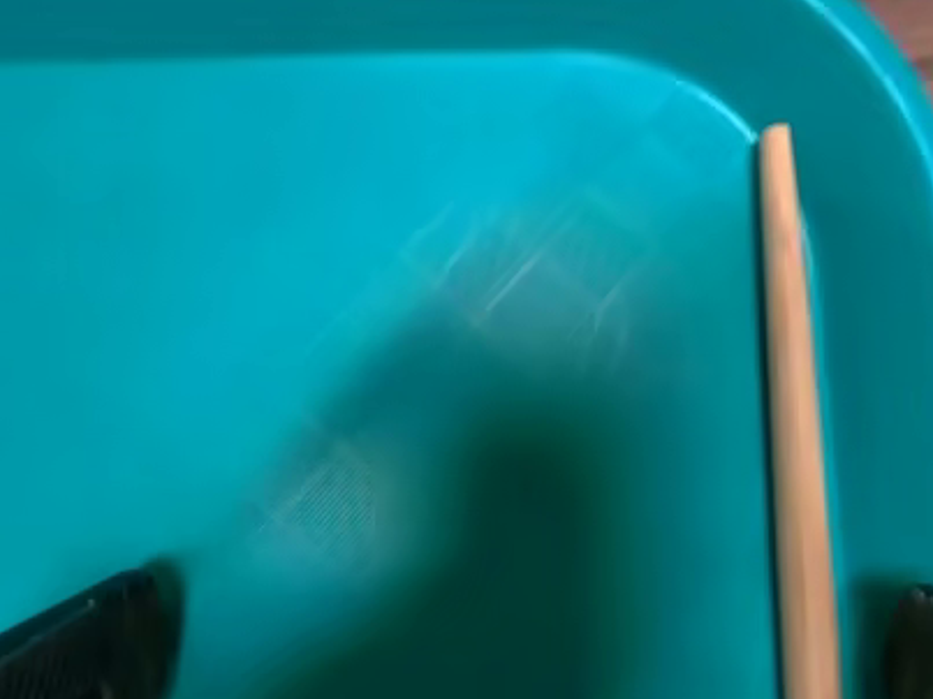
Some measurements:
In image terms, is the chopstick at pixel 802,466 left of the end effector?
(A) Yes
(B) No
B
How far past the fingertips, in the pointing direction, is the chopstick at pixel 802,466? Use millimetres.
14 mm
